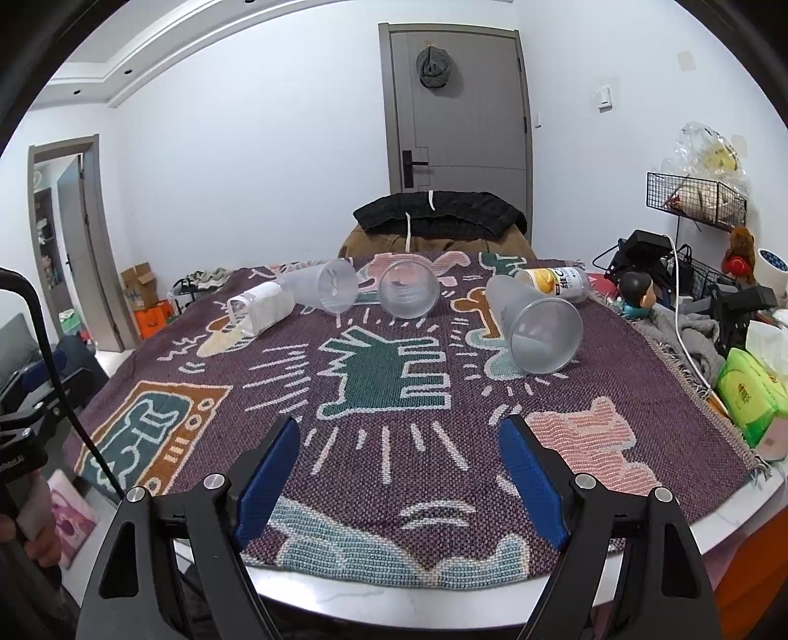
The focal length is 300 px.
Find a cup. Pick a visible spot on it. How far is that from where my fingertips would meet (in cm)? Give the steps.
Where the fingertips would meet: at (400, 421), depth ~ 12.9 cm
Cup: at (329, 285), depth ~ 44.9 cm
Ahead = object depth - fingertip depth = 44.9 - 12.9 = 32.0 cm
Right of the fingertips ~ -10.5 cm
Down from the fingertips ~ -11.6 cm
Distance = sqrt(ahead**2 + right**2 + down**2) = sqrt(32.0**2 + (-10.5)**2 + (-11.6)**2) = 35.6 cm
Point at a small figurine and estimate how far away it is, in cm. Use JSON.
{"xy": [636, 287], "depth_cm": 35.9}
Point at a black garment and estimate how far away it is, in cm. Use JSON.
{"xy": [461, 216], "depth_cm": 77.8}
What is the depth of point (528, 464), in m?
0.083
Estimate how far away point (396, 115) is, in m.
1.454
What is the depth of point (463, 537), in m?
0.163
